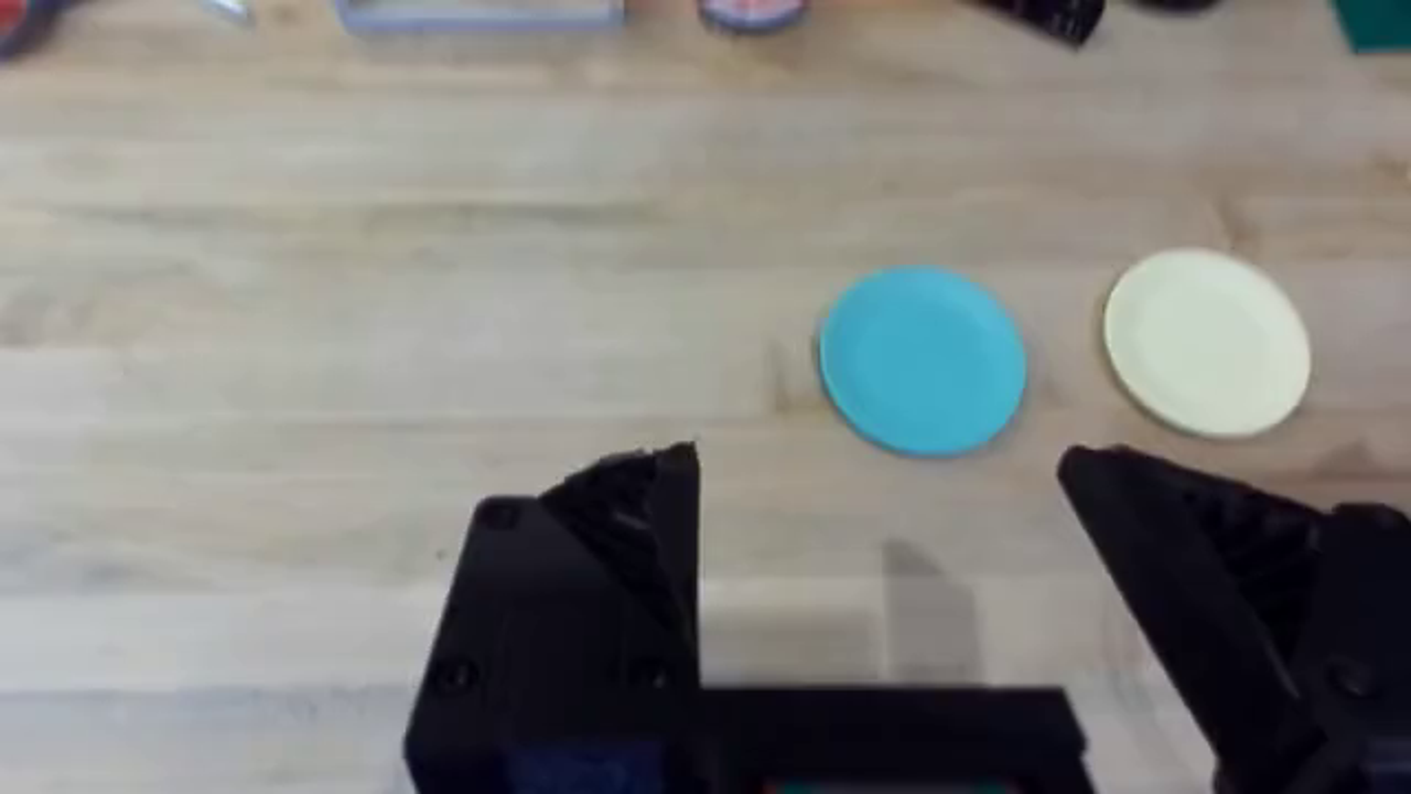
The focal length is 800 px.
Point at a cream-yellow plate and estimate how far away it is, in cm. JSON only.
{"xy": [1207, 340], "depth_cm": 45.8}
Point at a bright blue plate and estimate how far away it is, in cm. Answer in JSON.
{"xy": [924, 358], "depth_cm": 45.0}
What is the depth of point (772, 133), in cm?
50.4
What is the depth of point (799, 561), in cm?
41.9
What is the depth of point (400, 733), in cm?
38.9
